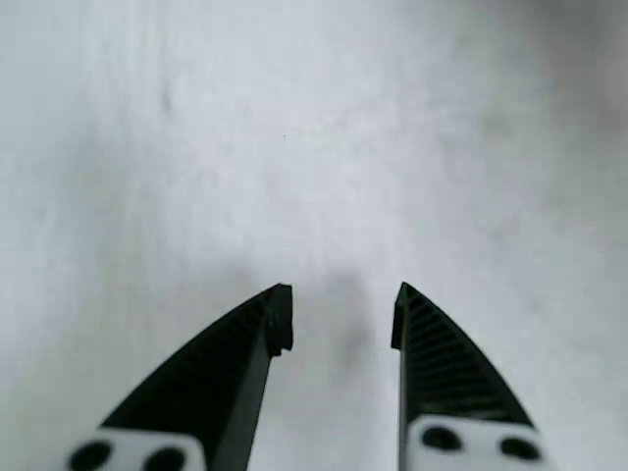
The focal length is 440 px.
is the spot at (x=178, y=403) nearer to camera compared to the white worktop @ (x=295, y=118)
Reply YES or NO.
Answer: YES
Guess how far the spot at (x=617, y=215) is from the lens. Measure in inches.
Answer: 5.2 in
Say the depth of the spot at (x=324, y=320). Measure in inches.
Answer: 5.7 in
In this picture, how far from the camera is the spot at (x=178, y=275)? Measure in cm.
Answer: 15.9 cm
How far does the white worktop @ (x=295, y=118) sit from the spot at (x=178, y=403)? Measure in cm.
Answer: 10.6 cm
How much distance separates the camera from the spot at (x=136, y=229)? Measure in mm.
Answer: 165 mm
